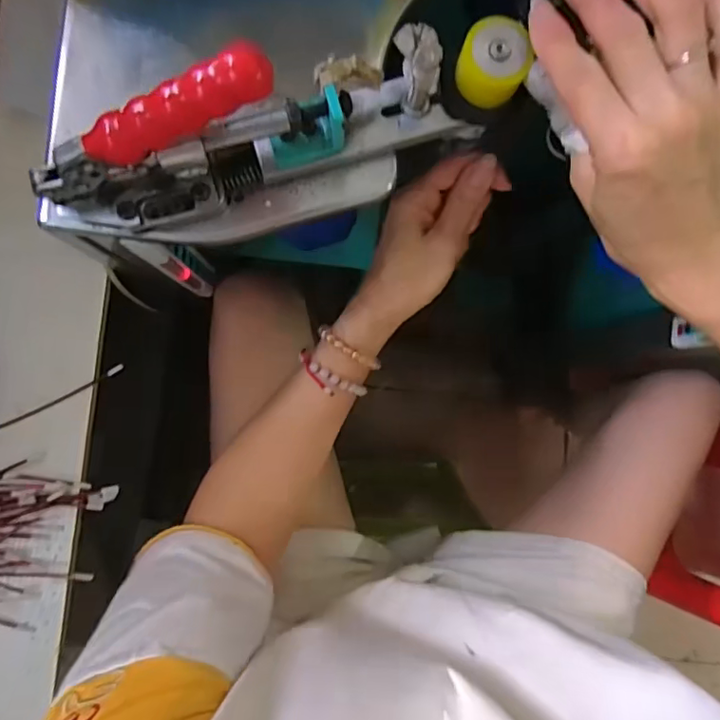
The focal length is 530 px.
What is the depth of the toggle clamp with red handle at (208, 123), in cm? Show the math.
Endpoints: (72, 209), (331, 85)
True size ≈ 13.6 cm
Size in the image = √((331 − 72)² + (209 − 85)²) = 287 px
Distance from the camera = focal length × true size ÷ size in the image = 530 × 13.6 ÷ 287 = 25.1 cm
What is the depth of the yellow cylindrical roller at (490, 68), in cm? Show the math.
Endpoints: (494, 15), (494, 108)
True size ≈ 4.8 cm
Size in the image = 108 − 15 = 93 px
Distance from the camera = focal length × true size ÷ size in the image = 530 × 4.8 ÷ 93 = 27.4 cm
